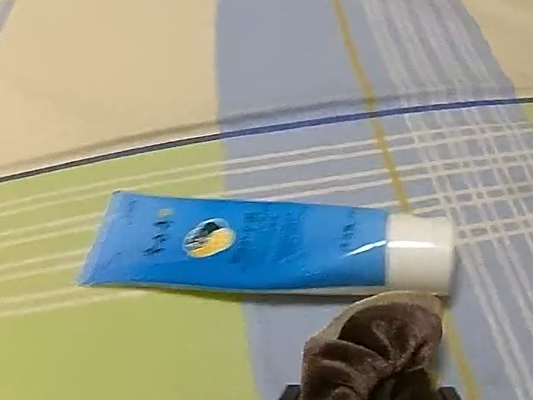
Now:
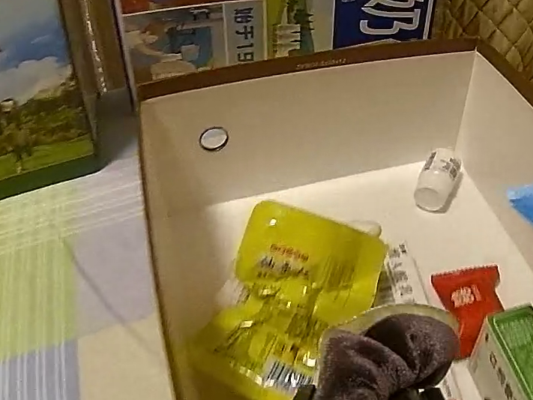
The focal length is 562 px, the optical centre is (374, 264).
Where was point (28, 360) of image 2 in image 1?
out of view
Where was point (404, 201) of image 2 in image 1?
out of view
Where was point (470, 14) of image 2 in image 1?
out of view
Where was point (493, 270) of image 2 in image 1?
out of view
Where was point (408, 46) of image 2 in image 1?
out of view
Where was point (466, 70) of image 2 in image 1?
out of view
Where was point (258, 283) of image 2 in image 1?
out of view
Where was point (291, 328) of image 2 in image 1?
out of view
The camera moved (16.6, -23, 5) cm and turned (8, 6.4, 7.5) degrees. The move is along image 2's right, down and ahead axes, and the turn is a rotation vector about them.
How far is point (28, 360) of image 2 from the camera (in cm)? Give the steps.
Same point in image 1: out of view, so can't triangulate
Depth by eye ≈ 31.4 cm
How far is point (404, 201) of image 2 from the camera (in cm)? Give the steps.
Same point in image 1: out of view, so can't triangulate
Depth by eye ≈ 43.1 cm
